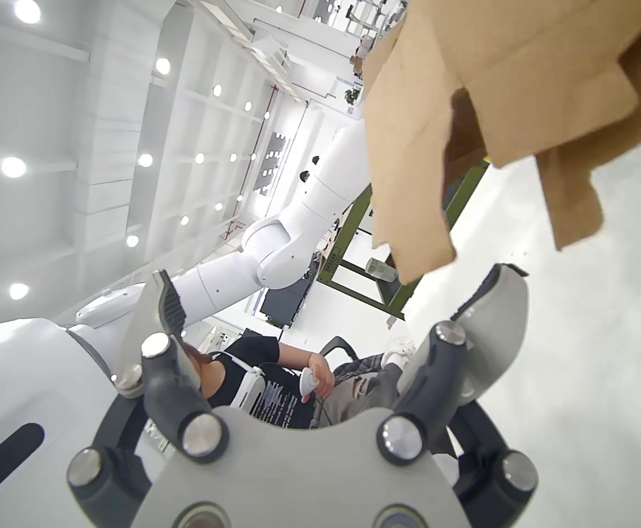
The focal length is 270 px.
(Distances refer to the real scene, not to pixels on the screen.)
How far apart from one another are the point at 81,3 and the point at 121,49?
0.598 m

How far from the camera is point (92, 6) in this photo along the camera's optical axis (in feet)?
8.554

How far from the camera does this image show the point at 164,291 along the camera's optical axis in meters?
0.102

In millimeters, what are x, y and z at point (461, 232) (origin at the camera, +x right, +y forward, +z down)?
(275, 504, -62)

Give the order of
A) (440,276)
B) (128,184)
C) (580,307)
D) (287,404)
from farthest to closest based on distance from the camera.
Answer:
(128,184), (287,404), (440,276), (580,307)

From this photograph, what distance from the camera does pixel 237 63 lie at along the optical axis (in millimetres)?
4367

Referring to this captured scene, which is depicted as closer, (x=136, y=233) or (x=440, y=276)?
(x=440, y=276)

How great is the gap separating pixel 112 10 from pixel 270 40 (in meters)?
1.948

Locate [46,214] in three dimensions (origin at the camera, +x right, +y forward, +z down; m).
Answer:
(-3.556, 3.138, -0.636)

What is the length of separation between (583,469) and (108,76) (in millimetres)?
4710

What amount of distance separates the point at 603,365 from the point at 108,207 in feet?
16.227

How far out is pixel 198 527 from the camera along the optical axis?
4.5 centimetres

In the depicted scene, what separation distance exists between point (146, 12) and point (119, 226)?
2973 mm

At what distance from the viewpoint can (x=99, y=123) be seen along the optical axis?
10.230ft

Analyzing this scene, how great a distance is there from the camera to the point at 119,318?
391mm

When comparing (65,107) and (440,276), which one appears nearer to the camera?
(440,276)

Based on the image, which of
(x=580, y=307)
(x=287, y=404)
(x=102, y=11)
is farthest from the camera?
(x=102, y=11)

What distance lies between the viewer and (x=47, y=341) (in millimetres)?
278

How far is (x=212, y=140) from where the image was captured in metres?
4.804

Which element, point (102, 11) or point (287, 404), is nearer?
point (287, 404)

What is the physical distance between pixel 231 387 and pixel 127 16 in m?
4.469

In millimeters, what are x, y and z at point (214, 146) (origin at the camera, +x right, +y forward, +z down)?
(-2032, 4888, -2254)

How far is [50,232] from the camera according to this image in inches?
128.37
